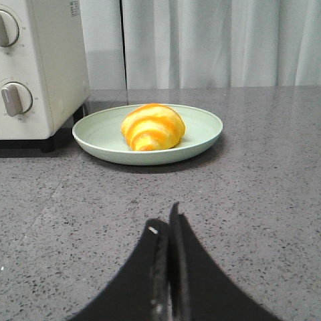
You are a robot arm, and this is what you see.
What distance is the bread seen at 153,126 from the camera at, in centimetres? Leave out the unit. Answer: 39.2
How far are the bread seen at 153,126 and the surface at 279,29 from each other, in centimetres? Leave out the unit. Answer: 45.4
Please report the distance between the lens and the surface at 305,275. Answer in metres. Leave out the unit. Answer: 0.225
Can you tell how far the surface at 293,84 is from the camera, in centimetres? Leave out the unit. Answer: 73.7
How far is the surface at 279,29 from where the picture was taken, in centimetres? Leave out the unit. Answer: 68.6
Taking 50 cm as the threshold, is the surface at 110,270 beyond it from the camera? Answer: no
